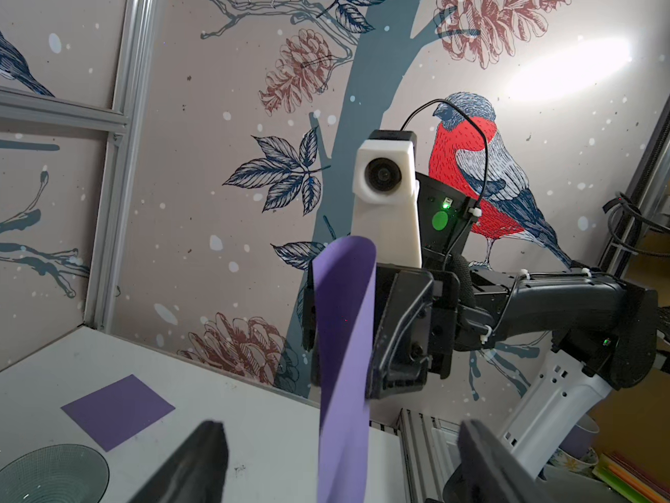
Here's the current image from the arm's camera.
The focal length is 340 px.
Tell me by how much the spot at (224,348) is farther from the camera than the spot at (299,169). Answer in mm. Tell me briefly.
Approximately 110 millimeters.

